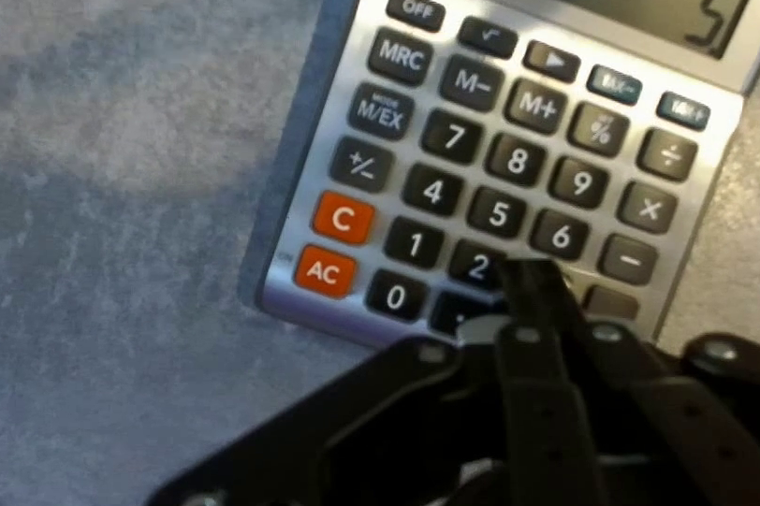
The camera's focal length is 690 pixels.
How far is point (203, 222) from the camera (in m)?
0.183
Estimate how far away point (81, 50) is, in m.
0.179
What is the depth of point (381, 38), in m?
0.169
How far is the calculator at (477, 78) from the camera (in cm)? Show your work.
True size ≈ 10.2 cm
Endpoints: (343, 31), (721, 163)
Apparent size = √((721 - 343)² + (163 - 31)²) = 400 px
Distance = focal length · true size / apparent size = 690 · 10.2 / 400 = 17.6 cm
